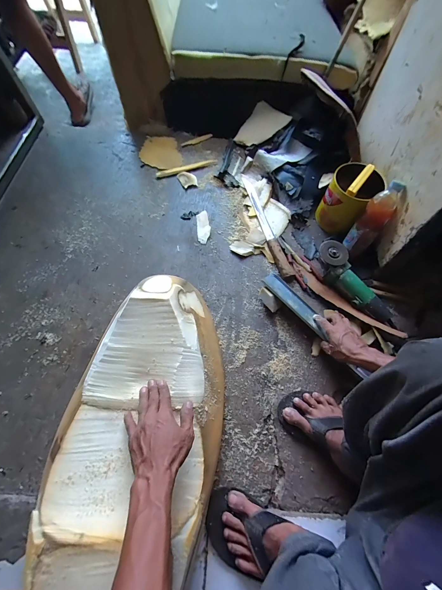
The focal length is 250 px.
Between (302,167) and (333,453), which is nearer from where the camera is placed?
(333,453)

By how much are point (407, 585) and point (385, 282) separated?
693 mm

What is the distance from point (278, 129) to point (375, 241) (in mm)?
622

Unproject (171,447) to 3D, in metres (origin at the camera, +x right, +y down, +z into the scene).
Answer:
(-0.075, 0.234, 0.379)

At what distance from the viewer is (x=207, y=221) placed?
32.47 inches

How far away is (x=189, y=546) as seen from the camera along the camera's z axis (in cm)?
38.5

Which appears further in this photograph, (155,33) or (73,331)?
(155,33)

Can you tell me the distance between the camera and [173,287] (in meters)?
0.566

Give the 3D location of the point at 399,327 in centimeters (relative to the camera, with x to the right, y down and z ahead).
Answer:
(51.4, 9.4, 70.7)

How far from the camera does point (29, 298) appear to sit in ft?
2.324

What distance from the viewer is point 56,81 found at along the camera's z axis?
1093 millimetres

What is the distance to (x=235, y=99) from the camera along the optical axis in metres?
0.982

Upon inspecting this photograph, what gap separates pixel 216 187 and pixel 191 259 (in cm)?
30.9

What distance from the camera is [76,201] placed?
861mm

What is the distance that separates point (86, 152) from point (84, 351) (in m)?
0.768

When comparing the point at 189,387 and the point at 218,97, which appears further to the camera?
the point at 218,97

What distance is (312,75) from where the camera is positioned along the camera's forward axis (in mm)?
775

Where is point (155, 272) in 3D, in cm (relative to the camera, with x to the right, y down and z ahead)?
(-19.6, -6.5, 75.2)

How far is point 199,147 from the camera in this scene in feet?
3.259

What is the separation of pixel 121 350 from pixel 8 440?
353 mm

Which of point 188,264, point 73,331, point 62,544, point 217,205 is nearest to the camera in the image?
point 62,544

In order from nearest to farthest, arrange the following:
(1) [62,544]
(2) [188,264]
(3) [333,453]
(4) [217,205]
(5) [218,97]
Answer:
1. (1) [62,544]
2. (3) [333,453]
3. (2) [188,264]
4. (4) [217,205]
5. (5) [218,97]

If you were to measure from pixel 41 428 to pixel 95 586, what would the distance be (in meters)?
0.336
